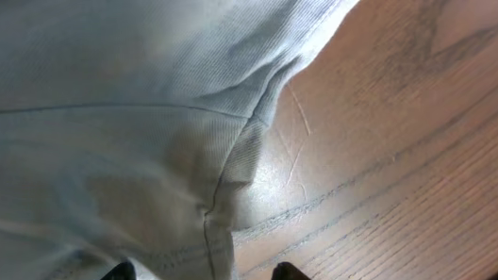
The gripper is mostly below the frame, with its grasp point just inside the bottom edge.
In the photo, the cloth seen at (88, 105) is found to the left of the gripper.
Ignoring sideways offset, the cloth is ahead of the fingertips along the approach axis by 6 mm.
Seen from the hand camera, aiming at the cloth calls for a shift up.
